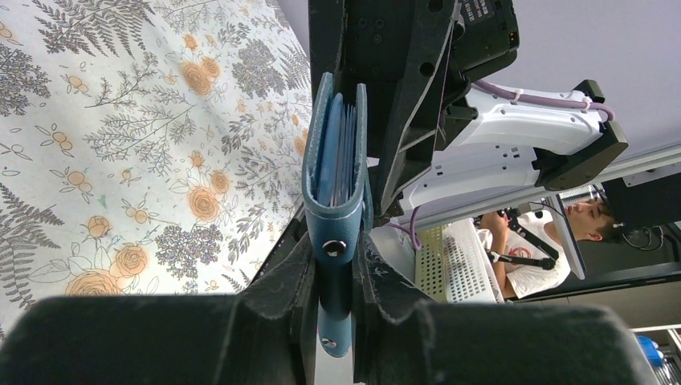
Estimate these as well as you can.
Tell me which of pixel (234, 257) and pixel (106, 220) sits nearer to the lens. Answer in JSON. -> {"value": "pixel (106, 220)"}
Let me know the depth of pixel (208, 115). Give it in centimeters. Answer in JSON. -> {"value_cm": 45}
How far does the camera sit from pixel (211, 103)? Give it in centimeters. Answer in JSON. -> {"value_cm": 46}
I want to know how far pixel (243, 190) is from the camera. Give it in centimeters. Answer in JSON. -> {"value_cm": 46}
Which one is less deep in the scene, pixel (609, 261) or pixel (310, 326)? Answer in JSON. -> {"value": "pixel (310, 326)"}
